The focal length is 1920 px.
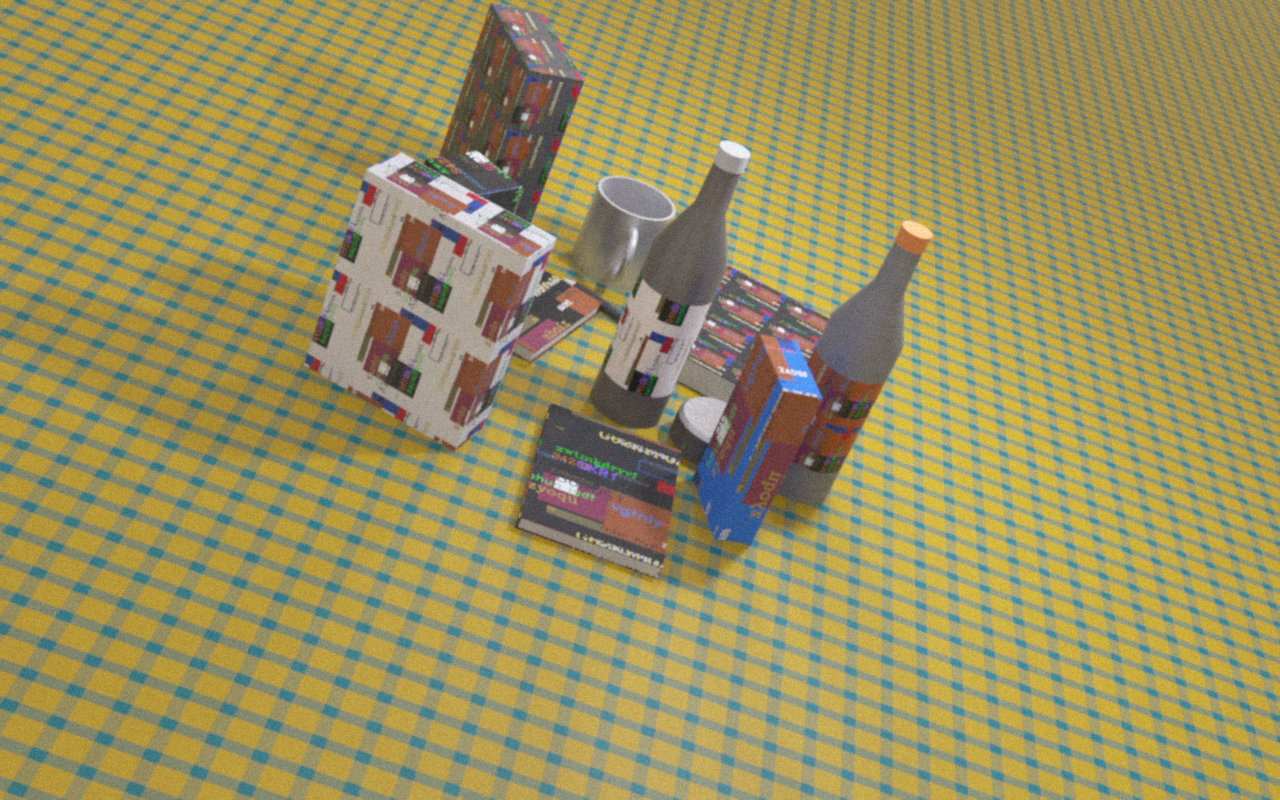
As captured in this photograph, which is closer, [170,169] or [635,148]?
[170,169]

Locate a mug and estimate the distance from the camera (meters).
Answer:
(620,231), 2.094 meters

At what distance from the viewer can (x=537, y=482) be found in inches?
68.91

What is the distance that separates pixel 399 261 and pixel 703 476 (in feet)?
1.20

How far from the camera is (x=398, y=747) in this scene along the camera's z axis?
1.43m

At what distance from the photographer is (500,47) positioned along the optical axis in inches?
81.96

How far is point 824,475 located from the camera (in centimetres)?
189.1

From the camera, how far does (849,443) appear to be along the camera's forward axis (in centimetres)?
187.9

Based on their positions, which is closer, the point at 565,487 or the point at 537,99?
the point at 565,487

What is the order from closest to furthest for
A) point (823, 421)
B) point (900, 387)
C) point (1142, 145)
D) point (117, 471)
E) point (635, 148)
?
point (117, 471) < point (823, 421) < point (900, 387) < point (635, 148) < point (1142, 145)

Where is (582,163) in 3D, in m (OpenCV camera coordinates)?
(-0.071, -0.291, 2.365)

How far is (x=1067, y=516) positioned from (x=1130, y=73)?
5.389 ft

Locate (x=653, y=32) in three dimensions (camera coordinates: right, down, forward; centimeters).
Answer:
(2.0, -53.7, 281.2)

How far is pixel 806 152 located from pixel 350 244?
106.3 cm

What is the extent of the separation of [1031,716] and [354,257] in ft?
2.43

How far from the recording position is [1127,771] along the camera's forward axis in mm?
1732

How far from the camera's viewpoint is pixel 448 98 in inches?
93.74

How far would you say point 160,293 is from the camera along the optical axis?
5.933ft
